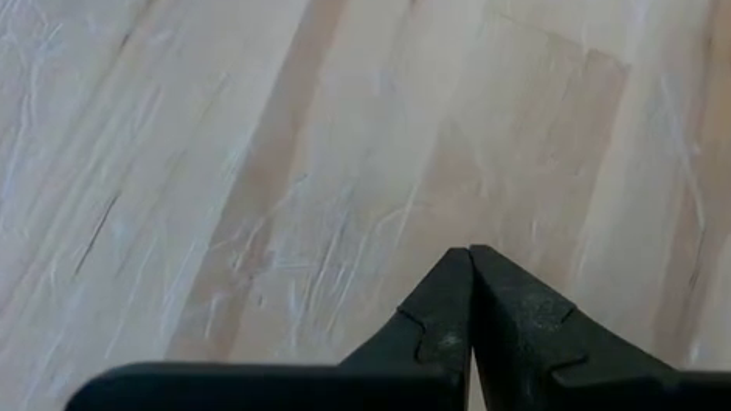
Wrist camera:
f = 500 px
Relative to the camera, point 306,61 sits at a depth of thirteen centimetres.
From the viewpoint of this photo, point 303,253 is thirteen centimetres away.
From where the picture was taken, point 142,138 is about thirteen centimetres away.
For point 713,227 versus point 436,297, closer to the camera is point 436,297.
